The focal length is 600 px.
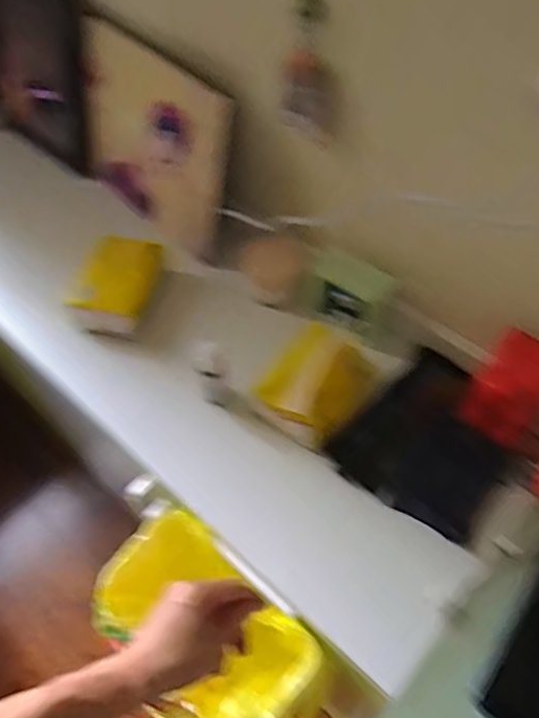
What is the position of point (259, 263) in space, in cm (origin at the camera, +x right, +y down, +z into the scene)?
(-1.5, -13.3, 82.9)

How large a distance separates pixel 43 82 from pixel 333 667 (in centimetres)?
105.7

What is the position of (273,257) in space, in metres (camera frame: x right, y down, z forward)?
(0.006, -0.139, 0.820)

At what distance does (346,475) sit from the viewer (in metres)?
0.699

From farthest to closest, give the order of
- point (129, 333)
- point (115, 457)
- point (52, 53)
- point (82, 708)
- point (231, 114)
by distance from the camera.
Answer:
point (115, 457)
point (52, 53)
point (129, 333)
point (231, 114)
point (82, 708)

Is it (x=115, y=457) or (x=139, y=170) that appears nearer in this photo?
(x=139, y=170)

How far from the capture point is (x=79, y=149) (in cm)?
110.3

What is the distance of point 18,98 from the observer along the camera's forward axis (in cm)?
107.1

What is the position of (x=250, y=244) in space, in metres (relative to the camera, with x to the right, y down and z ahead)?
(-0.026, -0.159, 0.825)

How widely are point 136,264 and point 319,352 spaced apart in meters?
0.300

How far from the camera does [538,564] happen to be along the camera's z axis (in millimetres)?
626

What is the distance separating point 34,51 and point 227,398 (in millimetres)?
749

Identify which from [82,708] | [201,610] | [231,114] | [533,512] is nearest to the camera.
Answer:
[82,708]

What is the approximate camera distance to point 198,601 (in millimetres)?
501

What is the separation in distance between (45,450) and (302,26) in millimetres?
1133

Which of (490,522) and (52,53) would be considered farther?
(52,53)

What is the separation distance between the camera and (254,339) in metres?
0.837

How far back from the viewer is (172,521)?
69.2cm

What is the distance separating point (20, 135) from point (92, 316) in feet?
1.597

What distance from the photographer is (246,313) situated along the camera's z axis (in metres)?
0.841

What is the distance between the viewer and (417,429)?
0.698m

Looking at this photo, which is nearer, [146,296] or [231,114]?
[231,114]

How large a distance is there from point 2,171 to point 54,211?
4.78 inches
